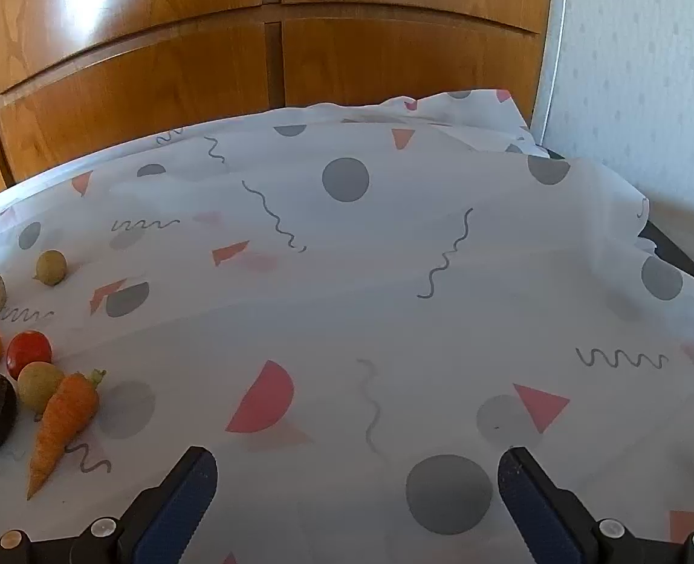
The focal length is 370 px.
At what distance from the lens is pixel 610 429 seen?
0.123 m

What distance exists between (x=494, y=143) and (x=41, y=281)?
41.1cm

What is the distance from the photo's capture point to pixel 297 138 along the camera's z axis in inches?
12.21

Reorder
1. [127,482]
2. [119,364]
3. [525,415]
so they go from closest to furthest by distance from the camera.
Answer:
[127,482] < [525,415] < [119,364]

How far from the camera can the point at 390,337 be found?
6.57 inches

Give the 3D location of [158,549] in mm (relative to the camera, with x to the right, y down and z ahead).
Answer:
(-44, 58, 60)

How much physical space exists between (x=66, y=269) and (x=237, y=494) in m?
0.220

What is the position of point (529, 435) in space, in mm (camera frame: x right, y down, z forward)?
(73, 58, 125)

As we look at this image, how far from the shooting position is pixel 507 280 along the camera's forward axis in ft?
0.654

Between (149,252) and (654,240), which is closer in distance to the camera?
(149,252)

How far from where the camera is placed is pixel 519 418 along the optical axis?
0.432 feet

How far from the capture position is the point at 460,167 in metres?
0.223

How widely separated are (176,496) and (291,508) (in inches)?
1.76

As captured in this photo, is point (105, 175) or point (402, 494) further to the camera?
point (105, 175)

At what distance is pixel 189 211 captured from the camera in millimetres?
270

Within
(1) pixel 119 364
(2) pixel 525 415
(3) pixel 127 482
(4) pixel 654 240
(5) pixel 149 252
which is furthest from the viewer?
(4) pixel 654 240

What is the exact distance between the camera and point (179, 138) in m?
0.379

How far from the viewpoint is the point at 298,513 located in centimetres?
10.4

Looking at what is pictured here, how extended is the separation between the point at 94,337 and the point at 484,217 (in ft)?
0.795

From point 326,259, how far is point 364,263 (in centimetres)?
2.2

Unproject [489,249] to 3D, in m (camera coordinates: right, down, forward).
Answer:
(0.087, -0.022, 0.219)

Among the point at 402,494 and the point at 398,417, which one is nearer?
the point at 402,494

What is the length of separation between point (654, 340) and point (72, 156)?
0.597 m
